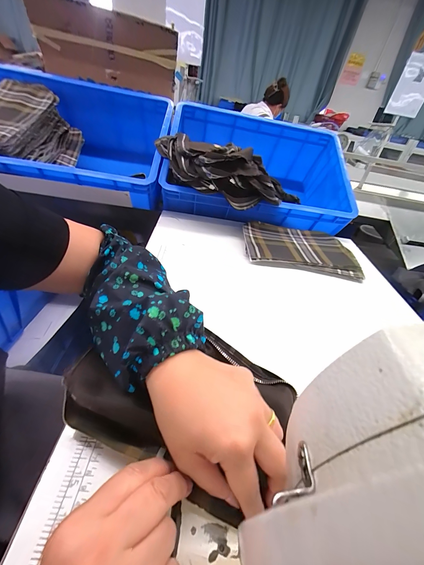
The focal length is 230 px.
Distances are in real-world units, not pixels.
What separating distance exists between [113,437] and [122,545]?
0.313ft

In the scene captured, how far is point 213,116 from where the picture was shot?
0.71 metres

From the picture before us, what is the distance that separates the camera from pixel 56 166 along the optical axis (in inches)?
21.16

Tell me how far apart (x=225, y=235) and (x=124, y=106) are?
528 mm

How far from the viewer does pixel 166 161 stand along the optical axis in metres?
0.59

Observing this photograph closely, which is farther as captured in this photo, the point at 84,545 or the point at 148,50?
the point at 148,50

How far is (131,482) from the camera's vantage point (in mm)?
160

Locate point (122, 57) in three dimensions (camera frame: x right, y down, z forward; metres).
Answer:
(-0.282, -0.717, 0.733)

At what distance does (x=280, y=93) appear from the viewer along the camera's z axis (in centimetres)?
170.1

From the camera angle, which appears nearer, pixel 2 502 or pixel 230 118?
pixel 2 502

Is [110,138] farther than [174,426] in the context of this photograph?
Yes

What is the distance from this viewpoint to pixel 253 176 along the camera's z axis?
0.52m

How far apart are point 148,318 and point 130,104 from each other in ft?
2.51

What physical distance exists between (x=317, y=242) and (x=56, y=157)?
73.3 centimetres

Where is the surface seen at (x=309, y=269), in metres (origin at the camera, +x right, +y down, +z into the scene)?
(0.213, -0.029, 0.508)

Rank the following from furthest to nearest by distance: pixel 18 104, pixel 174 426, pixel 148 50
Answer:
pixel 148 50 > pixel 18 104 > pixel 174 426

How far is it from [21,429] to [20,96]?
0.78 m

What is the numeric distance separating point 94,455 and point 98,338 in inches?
4.12

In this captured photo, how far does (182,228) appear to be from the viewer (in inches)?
22.37

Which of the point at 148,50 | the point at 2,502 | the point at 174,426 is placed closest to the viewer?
the point at 174,426

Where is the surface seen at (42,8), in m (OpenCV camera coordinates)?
(-0.435, -0.707, 0.595)

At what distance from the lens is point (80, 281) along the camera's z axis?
0.30m

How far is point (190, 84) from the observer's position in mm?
1387
